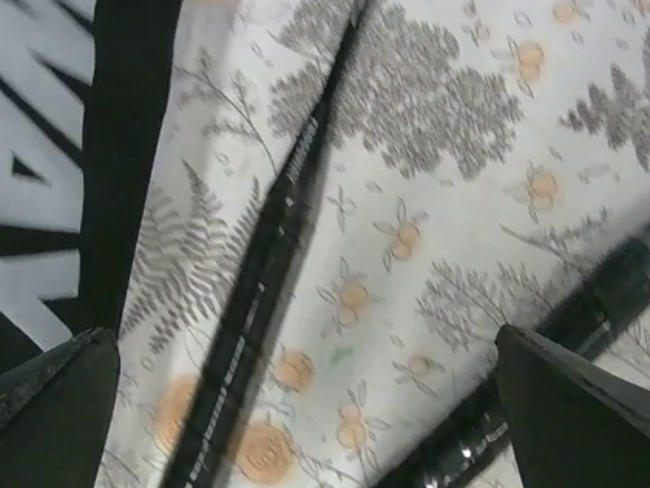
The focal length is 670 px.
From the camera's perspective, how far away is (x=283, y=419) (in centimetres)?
30.0

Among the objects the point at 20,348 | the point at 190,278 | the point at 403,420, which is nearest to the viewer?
the point at 20,348

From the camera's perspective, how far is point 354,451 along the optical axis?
287 mm

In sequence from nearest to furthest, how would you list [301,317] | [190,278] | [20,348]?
[20,348], [301,317], [190,278]

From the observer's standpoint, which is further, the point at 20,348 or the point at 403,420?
the point at 403,420

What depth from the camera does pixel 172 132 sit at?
35.1cm

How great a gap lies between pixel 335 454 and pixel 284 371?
4.4cm

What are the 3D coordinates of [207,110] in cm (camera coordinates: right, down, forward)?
(-6.1, -6.9, 34.6)

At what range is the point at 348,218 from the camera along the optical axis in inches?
12.21

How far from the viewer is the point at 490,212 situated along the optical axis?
290mm

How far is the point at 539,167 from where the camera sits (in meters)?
0.288

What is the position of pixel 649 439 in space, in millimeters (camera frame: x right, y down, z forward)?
(41, 25, 84)

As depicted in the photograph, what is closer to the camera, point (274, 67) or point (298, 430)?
point (298, 430)

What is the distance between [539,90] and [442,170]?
0.177 ft

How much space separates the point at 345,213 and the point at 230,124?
0.079 m

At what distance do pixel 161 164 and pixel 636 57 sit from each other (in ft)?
0.751

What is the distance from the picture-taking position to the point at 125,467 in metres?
0.319

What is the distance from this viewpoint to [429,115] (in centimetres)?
30.8

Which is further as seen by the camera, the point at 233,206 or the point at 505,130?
the point at 233,206

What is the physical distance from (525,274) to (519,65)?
0.308ft

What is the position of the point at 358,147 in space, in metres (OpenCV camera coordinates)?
(0.016, -0.045, 0.316)

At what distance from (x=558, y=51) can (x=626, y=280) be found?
0.356ft

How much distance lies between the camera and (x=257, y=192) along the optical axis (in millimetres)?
327
